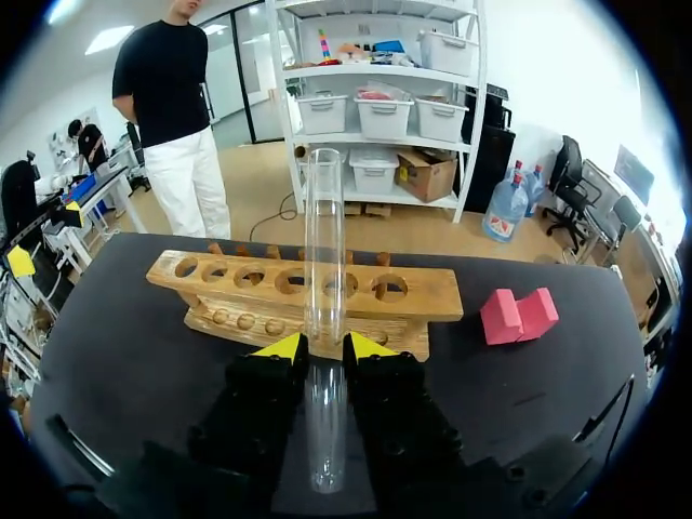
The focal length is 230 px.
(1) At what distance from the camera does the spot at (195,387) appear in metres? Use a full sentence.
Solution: The distance from the camera to the spot at (195,387) is 0.16 meters.
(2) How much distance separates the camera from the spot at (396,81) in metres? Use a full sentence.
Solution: From the lens, the spot at (396,81) is about 1.24 meters away.
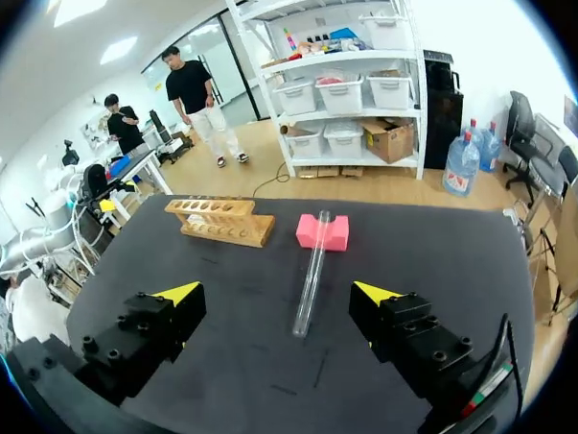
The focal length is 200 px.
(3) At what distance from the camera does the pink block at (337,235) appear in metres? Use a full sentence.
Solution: The distance from the camera to the pink block at (337,235) is 0.30 meters.
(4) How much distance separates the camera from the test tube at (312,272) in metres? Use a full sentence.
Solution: From the lens, the test tube at (312,272) is about 0.30 meters away.
